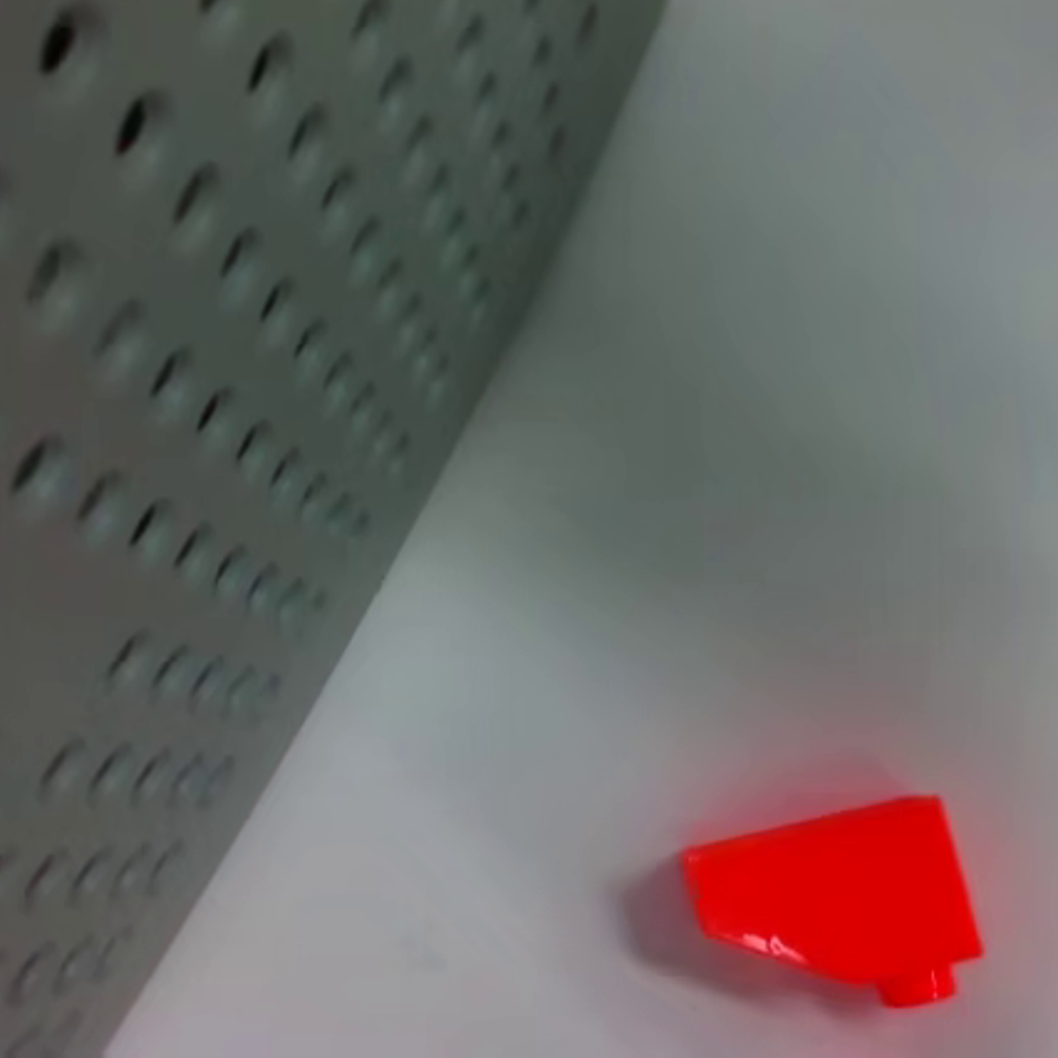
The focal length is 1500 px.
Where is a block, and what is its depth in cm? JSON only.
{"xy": [833, 890], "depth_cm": 17.9}
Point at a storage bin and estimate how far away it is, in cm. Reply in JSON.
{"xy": [192, 343], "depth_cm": 10.8}
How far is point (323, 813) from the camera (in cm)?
20.1
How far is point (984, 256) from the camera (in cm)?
20.6
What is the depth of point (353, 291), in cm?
13.3
